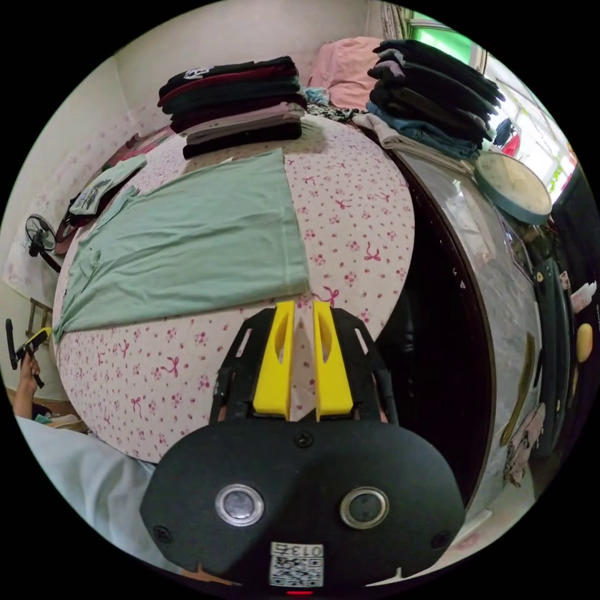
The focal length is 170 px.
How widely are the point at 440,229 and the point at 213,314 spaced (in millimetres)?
437

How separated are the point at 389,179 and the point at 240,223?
352 mm

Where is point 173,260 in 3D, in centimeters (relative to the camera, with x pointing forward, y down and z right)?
(24.8, -7.3, -21.7)

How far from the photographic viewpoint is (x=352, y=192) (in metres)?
0.295

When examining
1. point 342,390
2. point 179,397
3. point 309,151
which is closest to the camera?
point 342,390

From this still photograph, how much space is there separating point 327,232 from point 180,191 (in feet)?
1.241

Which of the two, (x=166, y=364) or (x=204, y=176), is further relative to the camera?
(x=204, y=176)

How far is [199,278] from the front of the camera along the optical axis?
234 millimetres

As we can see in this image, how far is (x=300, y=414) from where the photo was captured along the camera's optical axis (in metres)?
0.176

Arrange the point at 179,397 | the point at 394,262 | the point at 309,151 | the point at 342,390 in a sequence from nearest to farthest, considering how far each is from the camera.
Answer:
1. the point at 342,390
2. the point at 179,397
3. the point at 394,262
4. the point at 309,151

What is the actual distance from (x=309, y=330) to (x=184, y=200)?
38.7cm

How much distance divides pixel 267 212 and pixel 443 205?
14.11 inches

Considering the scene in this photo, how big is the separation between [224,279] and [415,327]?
645mm

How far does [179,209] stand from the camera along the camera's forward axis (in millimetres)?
291

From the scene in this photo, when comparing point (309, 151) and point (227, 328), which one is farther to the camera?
point (309, 151)

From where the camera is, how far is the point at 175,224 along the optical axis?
0.276 meters

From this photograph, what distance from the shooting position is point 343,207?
0.280 meters

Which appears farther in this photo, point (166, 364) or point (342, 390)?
point (166, 364)

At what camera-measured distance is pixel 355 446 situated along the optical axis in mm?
41

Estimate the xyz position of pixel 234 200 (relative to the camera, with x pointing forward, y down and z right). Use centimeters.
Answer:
(28.7, -19.4, -12.6)

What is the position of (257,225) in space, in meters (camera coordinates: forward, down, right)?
(0.264, -0.126, -0.070)

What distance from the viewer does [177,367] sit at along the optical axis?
0.635 ft

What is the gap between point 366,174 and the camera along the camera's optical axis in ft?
1.054
